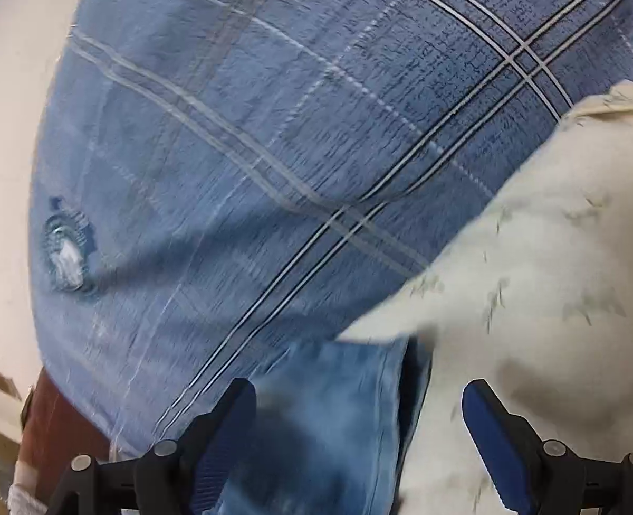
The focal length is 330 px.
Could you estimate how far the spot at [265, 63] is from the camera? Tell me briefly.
Looks like 17.3 centimetres.
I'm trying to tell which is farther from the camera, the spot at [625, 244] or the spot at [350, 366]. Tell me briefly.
The farther one is the spot at [350, 366].
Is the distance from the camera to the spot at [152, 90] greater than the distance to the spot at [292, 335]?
No
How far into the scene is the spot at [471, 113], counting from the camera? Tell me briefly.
It's about 15.4 centimetres away.
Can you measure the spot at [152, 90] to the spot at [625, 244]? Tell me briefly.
approx 29.0 centimetres
